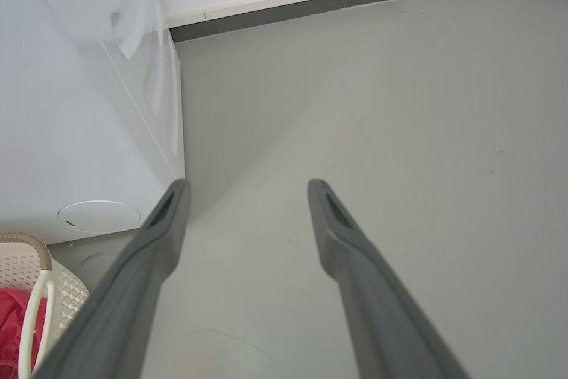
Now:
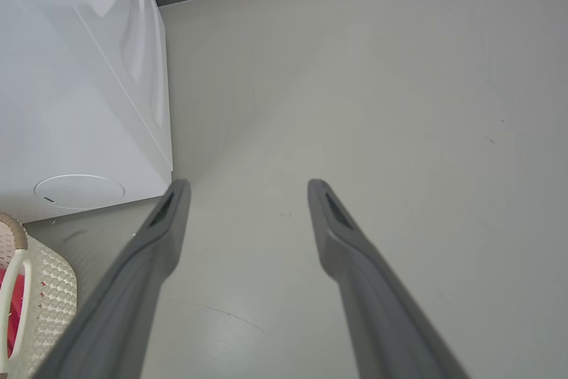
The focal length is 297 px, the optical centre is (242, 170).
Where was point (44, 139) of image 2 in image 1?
[72, 169]
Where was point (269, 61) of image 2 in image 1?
[277, 93]
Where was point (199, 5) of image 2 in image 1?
[213, 41]
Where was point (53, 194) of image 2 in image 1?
[74, 218]
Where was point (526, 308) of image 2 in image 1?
[532, 337]
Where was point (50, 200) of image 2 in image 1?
[71, 223]
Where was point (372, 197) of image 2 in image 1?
[378, 225]
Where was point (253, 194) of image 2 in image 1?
[262, 221]
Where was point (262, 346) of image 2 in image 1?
[270, 372]
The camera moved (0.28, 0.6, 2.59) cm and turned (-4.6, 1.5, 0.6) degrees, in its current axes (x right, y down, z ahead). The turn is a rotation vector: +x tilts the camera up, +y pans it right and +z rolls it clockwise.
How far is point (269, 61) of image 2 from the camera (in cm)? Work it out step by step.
In image 1: (277, 93)
Lens distortion: small
Corrected for the turn = (277, 93) rotated by (4.6, -1.5, -0.6) degrees = (269, 67)
Parallax in y = 67 − 61 = 6 px, too small to triangulate
Estimated depth ≈ 65.1 cm
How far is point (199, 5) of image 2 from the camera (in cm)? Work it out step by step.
In image 1: (213, 41)
Lens distortion: small
Corrected for the turn = (213, 41) rotated by (4.6, -1.5, -0.6) degrees = (202, 11)
Parallax in y = 11 − 5 = 6 px, too small to triangulate
Estimated depth ≈ 78.6 cm
